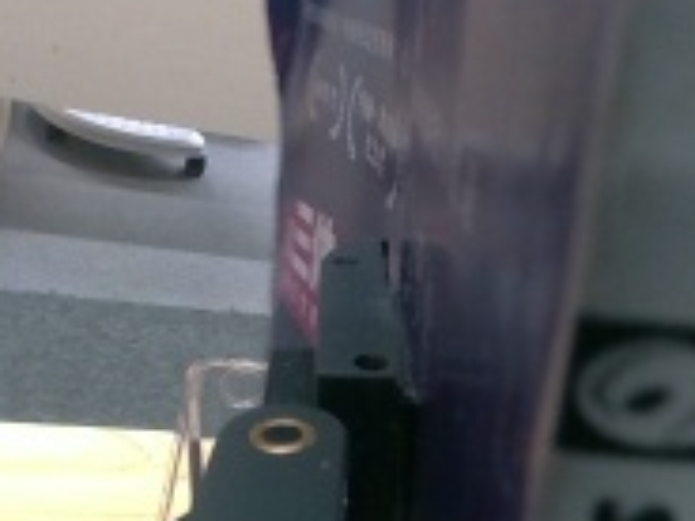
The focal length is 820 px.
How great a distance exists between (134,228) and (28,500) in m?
1.478

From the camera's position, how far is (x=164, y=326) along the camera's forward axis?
151.0 centimetres

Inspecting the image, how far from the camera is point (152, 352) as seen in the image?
1440 millimetres

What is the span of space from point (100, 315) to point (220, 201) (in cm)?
57.0

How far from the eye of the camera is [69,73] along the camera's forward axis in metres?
1.358

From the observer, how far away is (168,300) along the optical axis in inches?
62.24

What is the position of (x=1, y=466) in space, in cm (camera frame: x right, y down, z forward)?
(-15.1, 9.0, 35.4)

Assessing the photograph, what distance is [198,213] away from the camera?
1.904 meters

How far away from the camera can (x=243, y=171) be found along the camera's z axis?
216.8 centimetres

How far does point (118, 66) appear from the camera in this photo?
1.368 meters

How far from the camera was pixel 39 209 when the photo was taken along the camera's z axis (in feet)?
5.699

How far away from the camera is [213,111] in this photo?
56.84 inches

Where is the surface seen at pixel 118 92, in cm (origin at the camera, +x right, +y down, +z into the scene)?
(-39.1, -28.8, 139.4)

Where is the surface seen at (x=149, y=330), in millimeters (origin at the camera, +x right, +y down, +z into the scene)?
(-362, 128, 1492)
